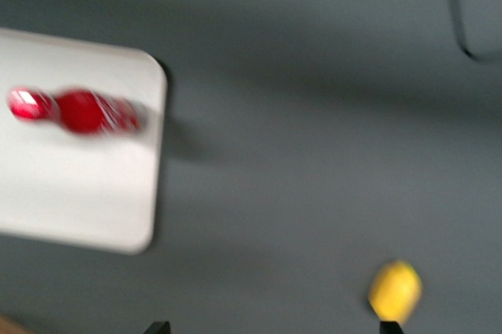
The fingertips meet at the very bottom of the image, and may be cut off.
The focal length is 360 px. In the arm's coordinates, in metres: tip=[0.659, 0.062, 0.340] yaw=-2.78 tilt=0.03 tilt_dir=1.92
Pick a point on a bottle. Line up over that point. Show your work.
Bottle: pixel (83, 112)
Spot straight below the gripper: (287, 206)
Offset right in the image ~ -0.203 m
Offset up in the image ~ 0.122 m
Image right, in the arm's axes = (cos(yaw), sin(yaw)) = (cos(-2.78), sin(-2.78)) = (-0.935, -0.354)
Image up, in the arm's axes = (-sin(yaw), cos(yaw)) = (0.354, -0.935)
Move = offset right * image right + offset up * image up = -0.203 * (-0.935, -0.354) + 0.122 * (0.354, -0.935) = (0.233, -0.042) m
Goal = tip + move = (0.659, 0.062) + (0.233, -0.042) = (0.892, 0.020) m
Distance to move = sqrt(0.233**2 + (-0.042)**2) = 0.237 m
Already lined up (within 0.02 m)? 0.237 >= 0.02, so no
